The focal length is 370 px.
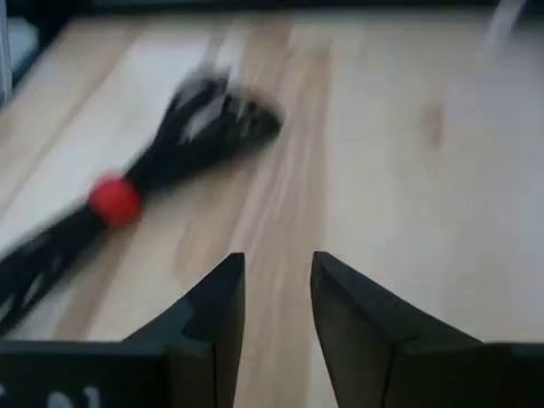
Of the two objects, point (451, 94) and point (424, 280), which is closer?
point (424, 280)

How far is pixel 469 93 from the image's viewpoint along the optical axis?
18.4cm

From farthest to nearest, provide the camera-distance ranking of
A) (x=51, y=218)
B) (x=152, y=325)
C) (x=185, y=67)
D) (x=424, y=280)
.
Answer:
1. (x=185, y=67)
2. (x=51, y=218)
3. (x=424, y=280)
4. (x=152, y=325)

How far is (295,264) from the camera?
0.149 metres

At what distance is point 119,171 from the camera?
0.190 metres

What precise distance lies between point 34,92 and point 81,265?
0.154 meters

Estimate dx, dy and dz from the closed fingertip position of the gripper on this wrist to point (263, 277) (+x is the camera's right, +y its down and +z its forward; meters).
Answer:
(-0.005, 0.011, 0.039)

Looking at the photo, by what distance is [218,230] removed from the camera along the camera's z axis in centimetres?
16.3

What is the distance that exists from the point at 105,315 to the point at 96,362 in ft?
0.429

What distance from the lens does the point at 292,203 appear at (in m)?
0.165

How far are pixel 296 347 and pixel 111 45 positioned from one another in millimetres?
243

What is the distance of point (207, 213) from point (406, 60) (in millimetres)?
135

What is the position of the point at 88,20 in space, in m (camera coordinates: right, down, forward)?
(-0.146, -0.146, 0.279)

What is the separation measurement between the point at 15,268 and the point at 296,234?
0.121m

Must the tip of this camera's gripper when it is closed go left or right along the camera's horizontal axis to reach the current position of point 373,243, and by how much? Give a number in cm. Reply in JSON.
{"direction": "right", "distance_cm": 3.9}

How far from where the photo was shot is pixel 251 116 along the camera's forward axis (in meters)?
0.190

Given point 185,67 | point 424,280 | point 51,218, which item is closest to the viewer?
point 424,280

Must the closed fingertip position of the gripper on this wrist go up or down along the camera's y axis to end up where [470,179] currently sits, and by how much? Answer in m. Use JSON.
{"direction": "up", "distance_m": 0.029}

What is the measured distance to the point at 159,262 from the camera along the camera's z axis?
6.23 inches

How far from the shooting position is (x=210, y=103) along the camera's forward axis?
0.643 feet

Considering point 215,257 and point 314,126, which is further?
point 314,126

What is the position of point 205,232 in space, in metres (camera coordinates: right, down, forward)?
(-0.030, 0.013, 0.163)

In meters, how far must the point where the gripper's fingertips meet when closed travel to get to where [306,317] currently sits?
0.039

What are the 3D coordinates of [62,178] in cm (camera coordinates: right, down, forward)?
(-11.6, -1.4, 19.4)

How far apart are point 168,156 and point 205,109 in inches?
1.48

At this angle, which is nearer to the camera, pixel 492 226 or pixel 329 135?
pixel 492 226

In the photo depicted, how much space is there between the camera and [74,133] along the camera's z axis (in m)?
0.212
